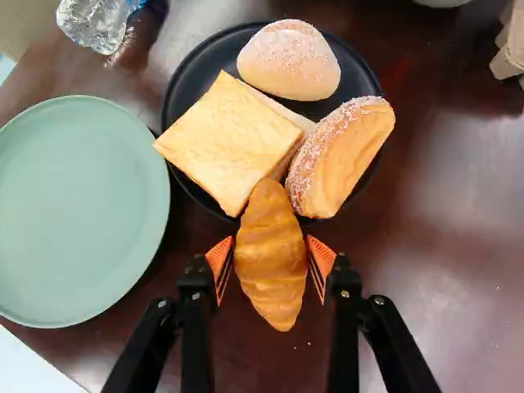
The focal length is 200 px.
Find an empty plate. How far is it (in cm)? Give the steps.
Location: (77, 213)
Endpoints: (85, 96), (85, 321)
Size in the image = 321 - 96 = 225 px
True size ≈ 25.3 cm
Depth = focal length × true size / size in the image = 200 × 25.3 / 225 = 22.5 cm
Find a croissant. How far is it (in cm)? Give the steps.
Location: (271, 270)
Endpoints: (233, 253), (306, 253)
Size in the image = 306 - 233 = 73 px
True size ≈ 6.1 cm
Depth = focal length × true size / size in the image = 200 × 6.1 / 73 = 16.7 cm
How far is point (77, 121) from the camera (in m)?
0.23
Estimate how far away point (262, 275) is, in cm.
15.6
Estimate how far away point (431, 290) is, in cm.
21.0
